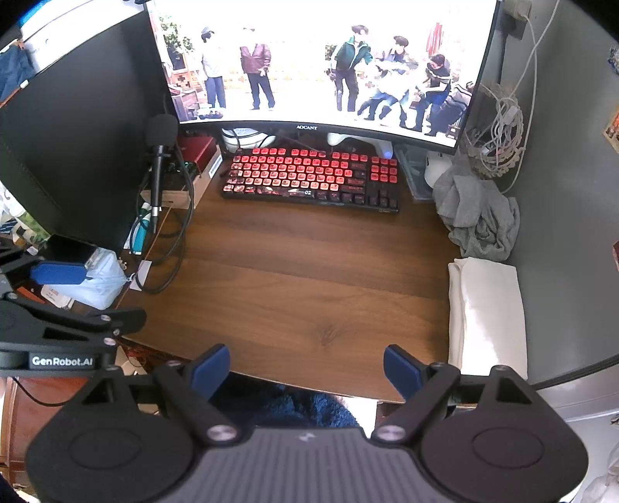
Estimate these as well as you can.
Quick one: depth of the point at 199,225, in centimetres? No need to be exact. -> 53
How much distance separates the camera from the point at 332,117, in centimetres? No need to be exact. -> 49
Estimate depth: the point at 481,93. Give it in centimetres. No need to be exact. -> 40
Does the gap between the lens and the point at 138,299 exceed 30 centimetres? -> yep
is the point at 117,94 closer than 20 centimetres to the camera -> nope
